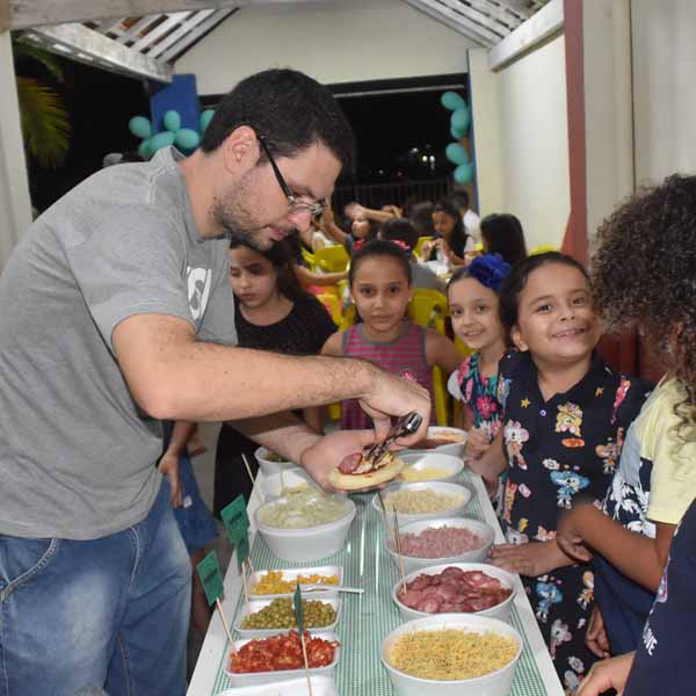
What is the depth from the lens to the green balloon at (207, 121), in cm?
996.1
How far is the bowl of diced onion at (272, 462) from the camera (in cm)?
243.6
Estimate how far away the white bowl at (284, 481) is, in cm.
226.6
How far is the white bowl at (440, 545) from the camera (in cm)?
173.3
